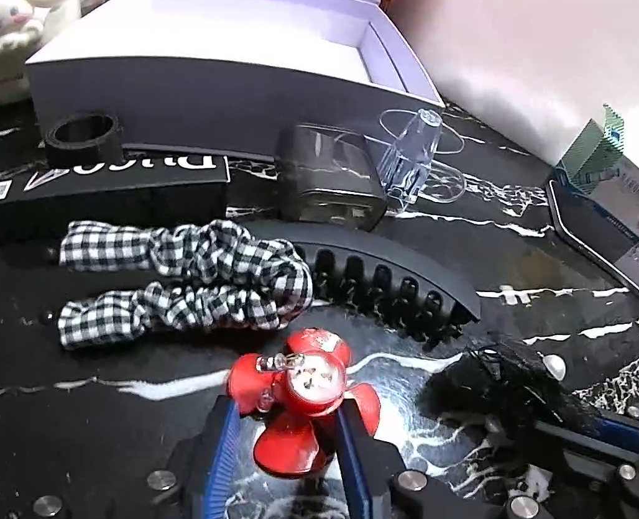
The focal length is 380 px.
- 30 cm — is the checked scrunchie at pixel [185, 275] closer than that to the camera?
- yes
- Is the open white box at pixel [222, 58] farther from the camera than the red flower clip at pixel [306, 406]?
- yes
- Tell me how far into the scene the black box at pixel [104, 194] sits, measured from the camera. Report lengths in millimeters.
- 138 mm
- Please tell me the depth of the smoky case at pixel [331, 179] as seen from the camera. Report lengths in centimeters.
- 15.8 cm
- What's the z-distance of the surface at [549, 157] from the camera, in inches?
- 12.7 in
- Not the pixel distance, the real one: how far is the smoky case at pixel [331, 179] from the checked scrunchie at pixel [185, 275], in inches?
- 2.8 in
